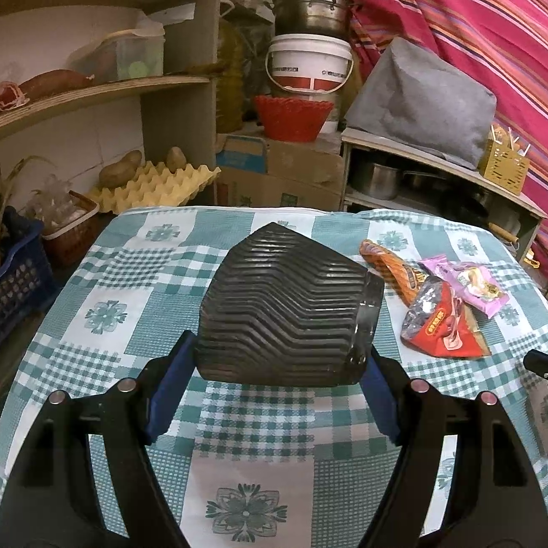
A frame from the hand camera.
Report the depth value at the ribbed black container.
~10.2 cm
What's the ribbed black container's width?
~7.3 cm
